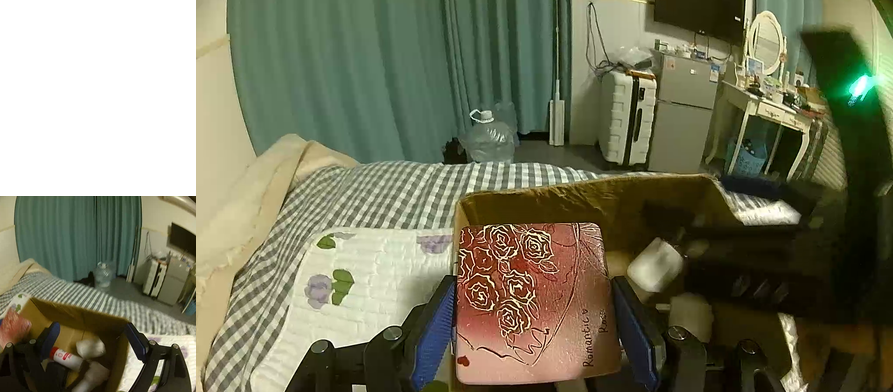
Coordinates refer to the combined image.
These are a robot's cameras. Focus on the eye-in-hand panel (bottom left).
The direct distance between the box at column 78, row 312 and the red cap at column 53, row 352 works out to 4.4 in.
The camera is separated from the box at column 78, row 312 by 6.4 in.
In this image, the depth of point column 63, row 327 is roughly 9.1 in.
Seen from the camera, the red cap at column 53, row 352 lies at a depth of 6.1 in.
